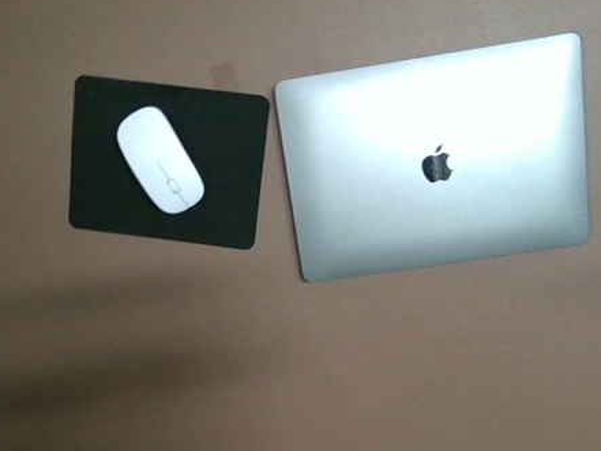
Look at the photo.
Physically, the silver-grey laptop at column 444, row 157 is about 0.30 metres in length.
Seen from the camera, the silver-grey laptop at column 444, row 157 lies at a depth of 0.54 metres.
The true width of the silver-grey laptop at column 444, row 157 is 0.21 metres.
